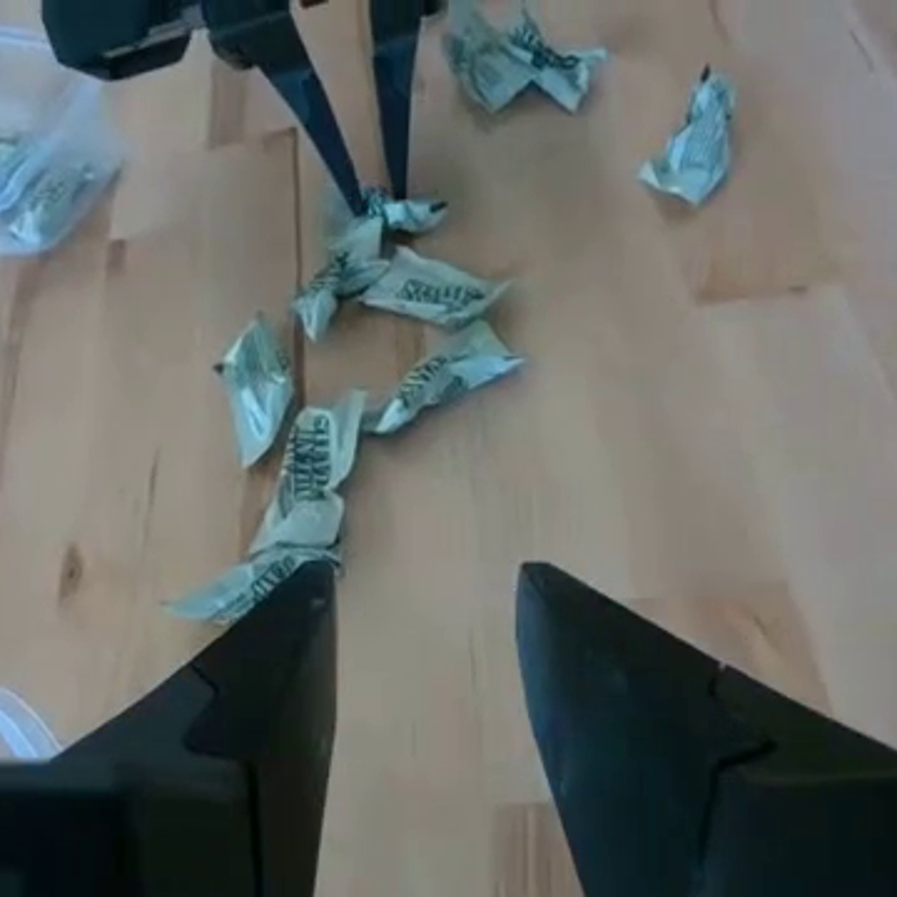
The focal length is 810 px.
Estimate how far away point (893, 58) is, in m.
0.285
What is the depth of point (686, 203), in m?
0.278
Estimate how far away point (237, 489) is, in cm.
26.9
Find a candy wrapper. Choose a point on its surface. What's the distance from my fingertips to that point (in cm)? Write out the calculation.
Where the fingertips would meet: pixel (431, 597), depth ~ 11.0 cm
Candy wrapper: pixel (683, 173), depth ~ 27.7 cm
Ahead = object depth - fingertip depth = 27.7 - 11.0 = 16.7 cm
Right of the fingertips ~ 10.3 cm
Down from the fingertips ~ -11.7 cm
Distance = sqrt(ahead**2 + right**2 + down**2) = sqrt(16.7**2 + 10.3**2 + (-11.7)**2) = 22.8 cm
